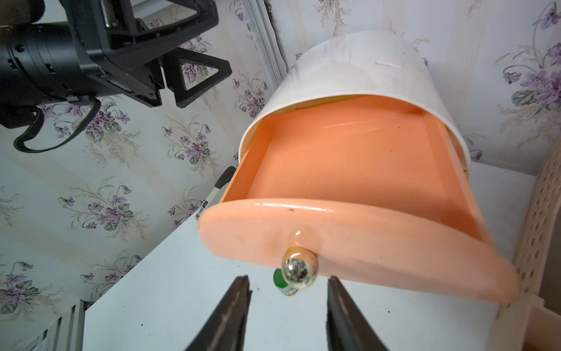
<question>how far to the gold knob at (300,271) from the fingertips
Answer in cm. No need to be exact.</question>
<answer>2 cm</answer>
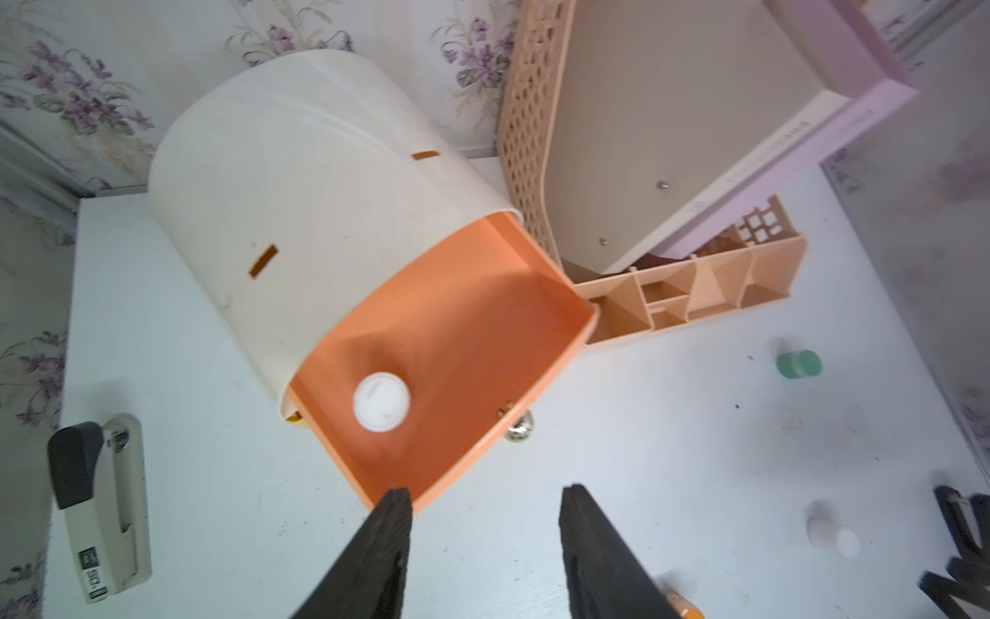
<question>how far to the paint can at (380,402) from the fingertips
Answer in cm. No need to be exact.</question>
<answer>13 cm</answer>
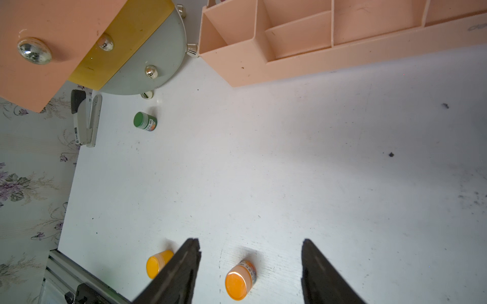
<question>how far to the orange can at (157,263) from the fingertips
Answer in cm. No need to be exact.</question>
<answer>27 cm</answer>
